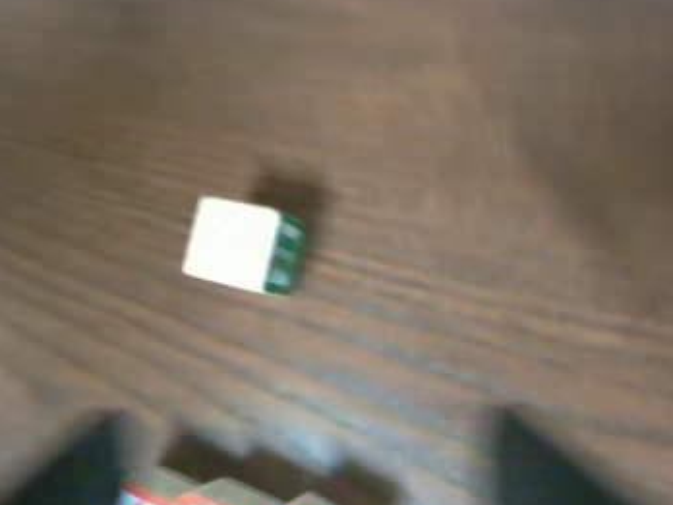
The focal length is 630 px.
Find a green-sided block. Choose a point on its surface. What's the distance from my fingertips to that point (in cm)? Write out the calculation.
Where the fingertips would meet: pixel (298, 454), depth ≈ 9.5 cm
Green-sided block: pixel (248, 238), depth ≈ 22.4 cm
Forward = object depth − fingertip depth = 22.4 − 9.5 = 12.9 cm
Right of the fingertips ≈ -1.8 cm
Down from the fingertips ≈ -2.9 cm
Total distance = √(forward² + right² + down²) = √(12.9² + (-1.8)² + (-2.9)²) = 13.3 cm
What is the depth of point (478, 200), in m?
0.228
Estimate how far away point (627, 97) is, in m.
0.217
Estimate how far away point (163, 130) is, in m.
0.283
